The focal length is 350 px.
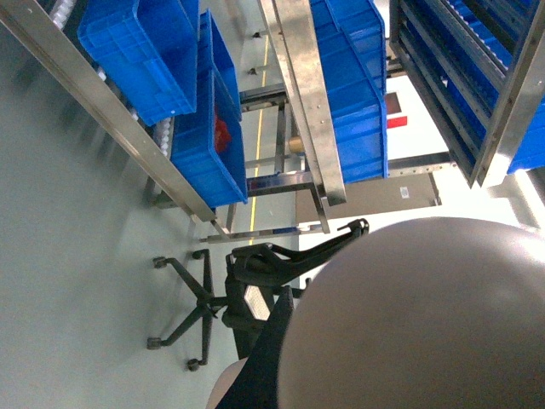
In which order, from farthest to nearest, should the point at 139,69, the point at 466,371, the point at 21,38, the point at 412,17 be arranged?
the point at 412,17 > the point at 139,69 > the point at 21,38 > the point at 466,371

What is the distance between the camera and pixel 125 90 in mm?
960

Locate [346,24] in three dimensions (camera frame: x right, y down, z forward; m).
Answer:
(0.220, -0.639, 1.152)

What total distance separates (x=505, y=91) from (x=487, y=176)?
0.344m

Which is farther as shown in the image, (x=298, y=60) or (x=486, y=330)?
(x=298, y=60)

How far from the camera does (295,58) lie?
32.55 inches

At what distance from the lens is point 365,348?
2.54 inches

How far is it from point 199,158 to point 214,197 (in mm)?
260

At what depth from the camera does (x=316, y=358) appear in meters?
0.069

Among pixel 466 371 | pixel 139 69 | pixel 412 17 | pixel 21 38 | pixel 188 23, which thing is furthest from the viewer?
pixel 412 17

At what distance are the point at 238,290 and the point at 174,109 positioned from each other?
929 millimetres

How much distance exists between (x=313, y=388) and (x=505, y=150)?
124.1 centimetres

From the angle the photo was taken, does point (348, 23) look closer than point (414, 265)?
No

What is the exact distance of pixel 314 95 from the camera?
924mm

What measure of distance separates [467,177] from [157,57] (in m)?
1.156

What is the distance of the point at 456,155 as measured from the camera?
1.377 metres

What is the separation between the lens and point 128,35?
2.852 feet

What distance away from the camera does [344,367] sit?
65 mm

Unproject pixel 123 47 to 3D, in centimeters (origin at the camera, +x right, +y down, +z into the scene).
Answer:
(-42.0, -43.7, 89.7)

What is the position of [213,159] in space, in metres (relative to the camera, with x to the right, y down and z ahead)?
(-0.254, -0.196, 1.279)

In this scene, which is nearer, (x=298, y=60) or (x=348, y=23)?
(x=298, y=60)

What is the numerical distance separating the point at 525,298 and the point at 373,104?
102.9 cm

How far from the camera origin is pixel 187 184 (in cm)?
135.0
